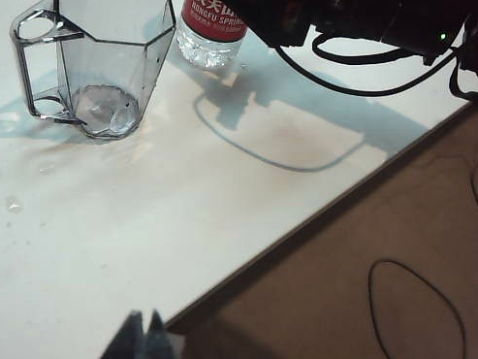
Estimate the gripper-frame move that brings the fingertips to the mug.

Roughly 4.3 centimetres left, 0.5 centimetres up and 21.1 centimetres forward.

